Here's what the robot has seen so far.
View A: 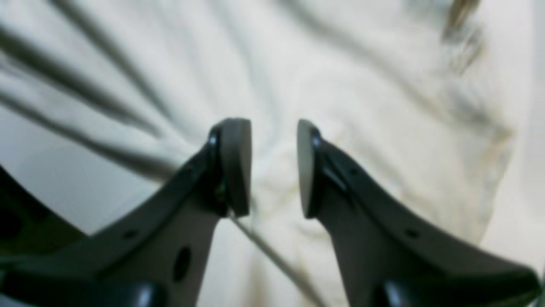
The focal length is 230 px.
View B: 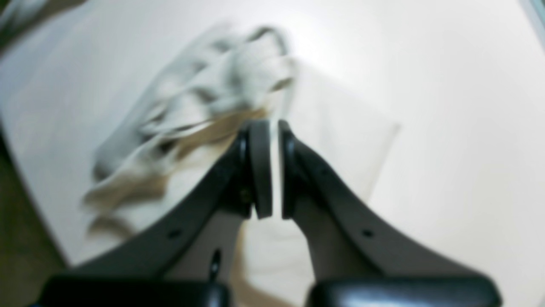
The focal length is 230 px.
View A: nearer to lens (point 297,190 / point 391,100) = point 297,190
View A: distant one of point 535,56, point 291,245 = point 535,56
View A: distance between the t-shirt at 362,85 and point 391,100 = 3cm
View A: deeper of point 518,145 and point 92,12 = point 518,145
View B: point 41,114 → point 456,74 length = 42cm
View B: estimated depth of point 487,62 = 28cm
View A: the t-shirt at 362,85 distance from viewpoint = 21cm
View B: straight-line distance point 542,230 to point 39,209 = 52cm
